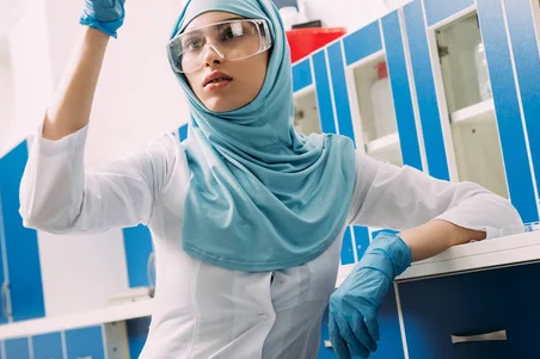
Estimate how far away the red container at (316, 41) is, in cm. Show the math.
Endpoints: (291, 60), (345, 29)
True size ≈ 19.9 cm
Size in the image = √((345 − 291)² + (60 − 29)²) = 62 px
Focal length ≈ 870 px
Depth = focal length × true size / size in the image = 870 × 19.9 / 62 = 279.2 cm
